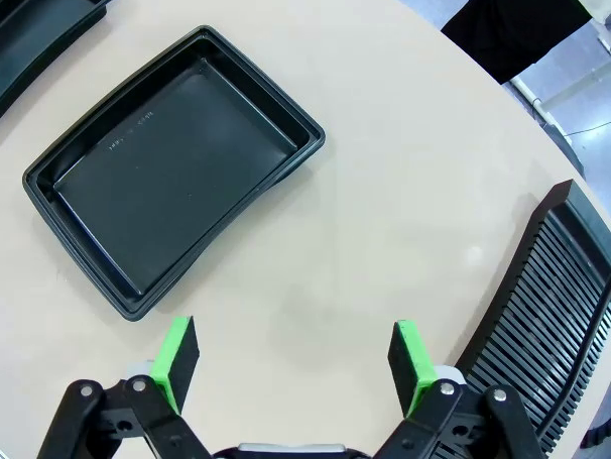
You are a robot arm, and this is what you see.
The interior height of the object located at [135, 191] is 1.2 in.
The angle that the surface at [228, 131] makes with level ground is 0 deg.
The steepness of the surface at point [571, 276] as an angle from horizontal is 1 deg.
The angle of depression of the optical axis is 76 deg.
